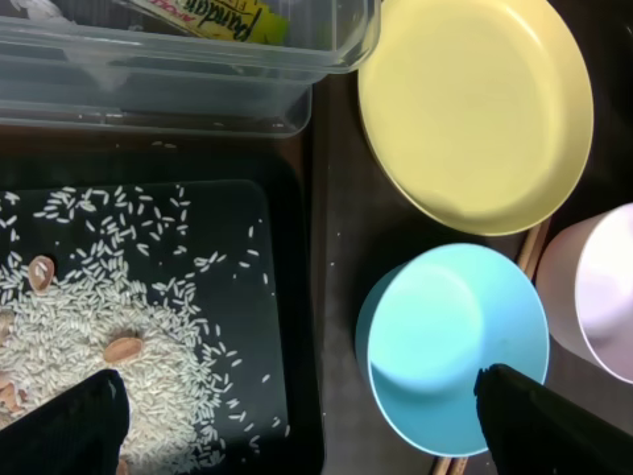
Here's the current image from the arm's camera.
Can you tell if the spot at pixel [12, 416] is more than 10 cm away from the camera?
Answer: yes
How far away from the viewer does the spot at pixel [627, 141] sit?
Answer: ~35.5 cm
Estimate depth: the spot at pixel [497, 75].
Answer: ~31.7 cm
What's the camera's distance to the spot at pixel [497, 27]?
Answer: ~31.6 cm
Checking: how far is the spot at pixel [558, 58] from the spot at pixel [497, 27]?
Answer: ~5.0 cm
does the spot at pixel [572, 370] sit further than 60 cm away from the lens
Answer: no
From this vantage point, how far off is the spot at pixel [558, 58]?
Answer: ~31.8 cm
